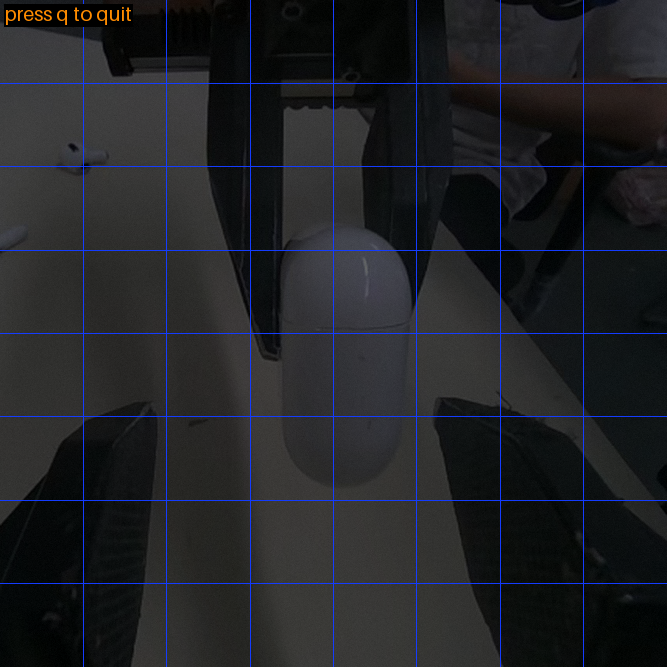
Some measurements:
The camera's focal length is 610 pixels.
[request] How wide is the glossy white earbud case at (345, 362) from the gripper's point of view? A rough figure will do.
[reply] 20 millimetres
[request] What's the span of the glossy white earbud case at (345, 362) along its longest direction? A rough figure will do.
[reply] 44 millimetres
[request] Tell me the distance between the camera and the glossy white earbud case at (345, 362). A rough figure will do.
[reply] 93 millimetres
